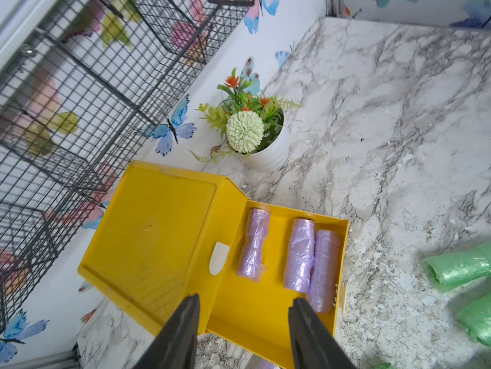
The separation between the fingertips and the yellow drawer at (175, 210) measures 19.5cm.
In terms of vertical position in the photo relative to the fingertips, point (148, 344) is further down.
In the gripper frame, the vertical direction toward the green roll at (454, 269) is down.
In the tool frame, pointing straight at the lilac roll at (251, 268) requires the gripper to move down.
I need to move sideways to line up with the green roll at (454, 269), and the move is 29.5cm right.
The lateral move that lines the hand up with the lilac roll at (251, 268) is 1.6cm right.
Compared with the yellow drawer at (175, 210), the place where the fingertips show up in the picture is lower.
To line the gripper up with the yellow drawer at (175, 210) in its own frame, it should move 8.5cm left and 5.9cm down.
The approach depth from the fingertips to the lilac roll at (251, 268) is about 16.9cm.
